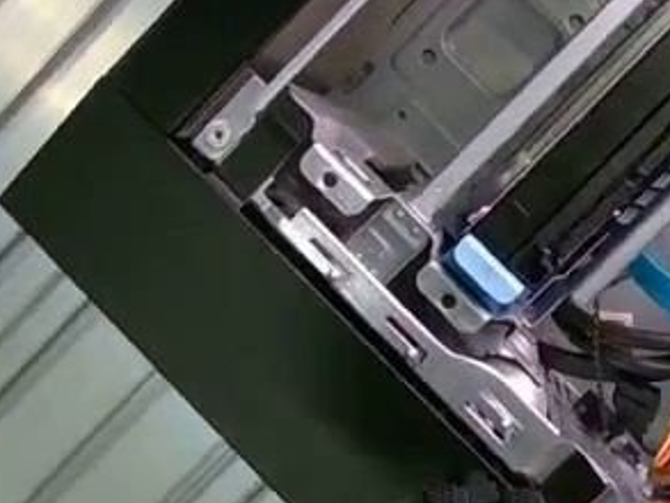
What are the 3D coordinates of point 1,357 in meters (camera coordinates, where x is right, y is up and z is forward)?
(-0.137, -0.043, 0.392)

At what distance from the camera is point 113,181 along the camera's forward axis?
187 mm

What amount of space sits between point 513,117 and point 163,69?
0.073 metres

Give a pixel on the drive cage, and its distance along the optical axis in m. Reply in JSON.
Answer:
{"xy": [447, 51], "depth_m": 0.337}

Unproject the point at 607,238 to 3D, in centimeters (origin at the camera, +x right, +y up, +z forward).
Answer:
(6.0, 0.3, 19.5)

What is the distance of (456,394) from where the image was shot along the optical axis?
182mm

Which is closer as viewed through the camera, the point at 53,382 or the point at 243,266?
the point at 243,266

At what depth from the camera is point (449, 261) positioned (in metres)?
0.189

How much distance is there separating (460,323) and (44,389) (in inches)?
9.85

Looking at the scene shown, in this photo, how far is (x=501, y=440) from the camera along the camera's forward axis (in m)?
0.181

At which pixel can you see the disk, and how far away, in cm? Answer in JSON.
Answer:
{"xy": [652, 129], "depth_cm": 18.4}

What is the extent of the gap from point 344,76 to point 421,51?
32mm

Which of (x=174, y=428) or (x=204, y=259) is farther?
(x=174, y=428)

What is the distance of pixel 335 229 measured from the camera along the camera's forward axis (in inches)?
7.57

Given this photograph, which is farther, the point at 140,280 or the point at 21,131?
the point at 21,131

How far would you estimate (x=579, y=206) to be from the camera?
189mm

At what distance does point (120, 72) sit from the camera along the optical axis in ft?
0.604

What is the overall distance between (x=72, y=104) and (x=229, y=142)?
0.691ft

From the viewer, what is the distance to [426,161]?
34.0cm
